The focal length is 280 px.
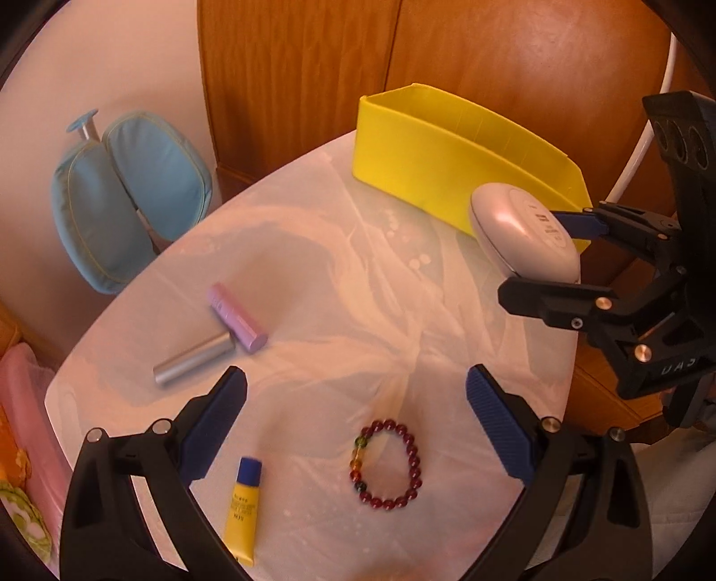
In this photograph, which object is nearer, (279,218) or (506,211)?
(506,211)

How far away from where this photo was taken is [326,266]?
11.26 inches

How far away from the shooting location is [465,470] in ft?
0.606

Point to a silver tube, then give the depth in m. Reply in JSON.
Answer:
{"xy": [193, 362], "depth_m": 0.200}

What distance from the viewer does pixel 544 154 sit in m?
0.356

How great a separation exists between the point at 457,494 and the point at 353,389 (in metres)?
0.132

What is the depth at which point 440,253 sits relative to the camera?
0.314 metres

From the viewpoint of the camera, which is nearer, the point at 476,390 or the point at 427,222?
the point at 476,390

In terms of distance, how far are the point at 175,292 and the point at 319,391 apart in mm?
185

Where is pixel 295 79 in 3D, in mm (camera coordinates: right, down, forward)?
(-158, -560, 545)

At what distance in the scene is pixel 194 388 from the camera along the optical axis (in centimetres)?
20.0

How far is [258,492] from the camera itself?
0.157 m

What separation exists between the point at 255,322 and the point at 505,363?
24.4 centimetres

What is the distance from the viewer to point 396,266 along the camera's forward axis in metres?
0.296

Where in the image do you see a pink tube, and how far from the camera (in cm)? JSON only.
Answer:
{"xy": [237, 317], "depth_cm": 22.1}

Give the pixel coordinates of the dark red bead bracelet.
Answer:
(389, 465)

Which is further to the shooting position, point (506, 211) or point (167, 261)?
point (167, 261)

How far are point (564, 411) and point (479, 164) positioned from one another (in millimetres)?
289

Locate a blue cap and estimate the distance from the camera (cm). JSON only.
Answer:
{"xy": [249, 471], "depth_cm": 15.9}

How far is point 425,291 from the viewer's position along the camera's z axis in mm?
281

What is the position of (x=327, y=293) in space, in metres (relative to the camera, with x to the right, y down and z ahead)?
(-0.027, 0.000, 0.268)
